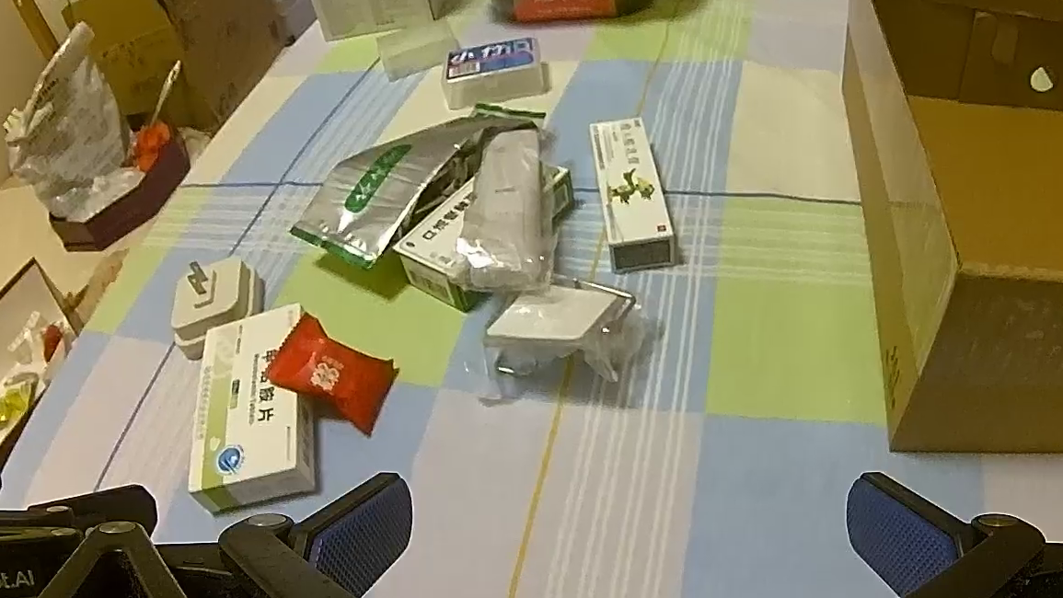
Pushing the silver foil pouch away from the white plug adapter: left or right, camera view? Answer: right
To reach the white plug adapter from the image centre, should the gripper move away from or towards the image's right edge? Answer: away from
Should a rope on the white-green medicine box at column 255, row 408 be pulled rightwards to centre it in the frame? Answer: yes
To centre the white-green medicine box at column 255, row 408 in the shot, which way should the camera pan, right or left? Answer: left
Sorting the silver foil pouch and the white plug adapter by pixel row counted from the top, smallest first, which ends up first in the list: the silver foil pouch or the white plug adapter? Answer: the silver foil pouch
